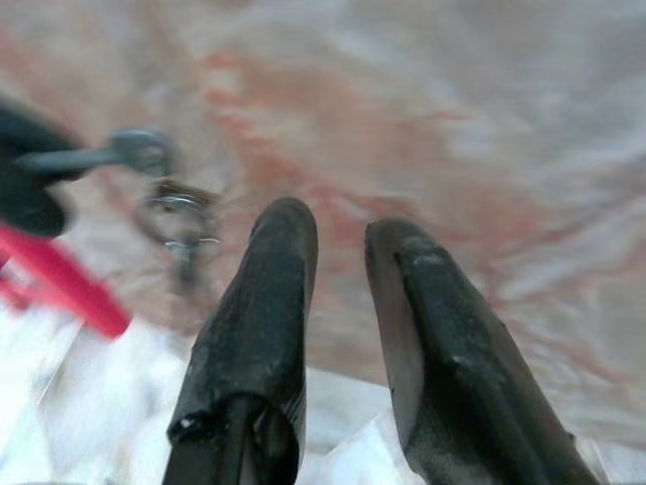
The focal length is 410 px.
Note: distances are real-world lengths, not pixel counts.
Q: how far away is point [557, 336] from point [240, 21]
Tell me briefly.
A: Point [240, 21] and point [557, 336] sit about 0.301 metres from each other.
Q: I'd like to know the distance between point [626, 184] and point [84, 23]. Tell me briefly.
A: The distance separating point [626, 184] and point [84, 23] is roughly 0.309 metres.
Q: Check whether point [626, 184] lies at a greater depth than point [173, 54]. Write 1 for yes and 0 for no.
A: 0
Q: Guess how far point [84, 23] is from the lens. Tell me briefly.
A: Looking through the camera, point [84, 23] is about 0.239 metres away.
Q: In three-dimensional space, how far apart are point [173, 54] and point [516, 212]? Tell me briefly.
A: As the crow flies, point [173, 54] to point [516, 212] is 0.219 metres.
Q: Tell me how far into the scene point [557, 336] sits, measured from the camera. Tell me briefly.
A: Judging by eye, point [557, 336] is 0.303 metres from the camera.
Q: Tell which is farther away: point [240, 21] or point [56, 61]. Answer in a sentence.
A: Comparing point [240, 21] with point [56, 61], the object at greater depth is point [56, 61].
